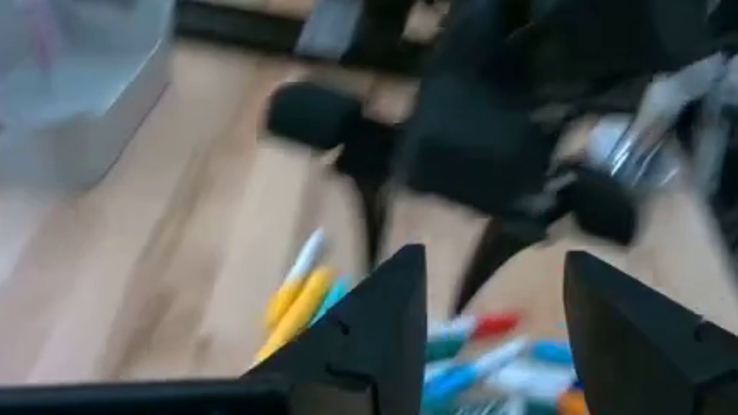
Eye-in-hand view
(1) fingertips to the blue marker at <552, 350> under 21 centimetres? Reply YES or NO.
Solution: NO
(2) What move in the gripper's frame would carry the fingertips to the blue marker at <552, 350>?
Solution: right: 6.3 centimetres; down: 20.6 centimetres; forward: 24.5 centimetres
